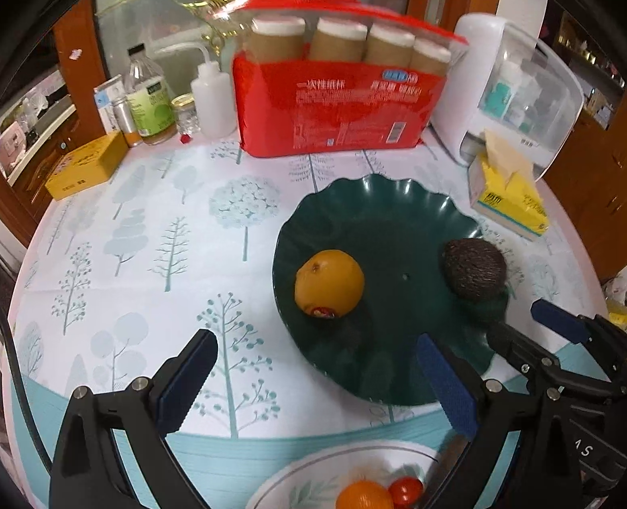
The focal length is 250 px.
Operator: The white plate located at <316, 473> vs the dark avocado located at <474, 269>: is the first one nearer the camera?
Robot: yes
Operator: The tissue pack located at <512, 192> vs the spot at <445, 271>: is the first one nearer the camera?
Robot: no
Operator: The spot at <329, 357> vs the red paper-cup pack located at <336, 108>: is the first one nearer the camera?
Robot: yes
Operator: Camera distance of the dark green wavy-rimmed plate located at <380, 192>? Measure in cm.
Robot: 26.8
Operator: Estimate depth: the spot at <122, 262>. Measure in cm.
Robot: 22.0
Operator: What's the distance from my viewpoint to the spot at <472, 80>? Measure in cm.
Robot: 23.3
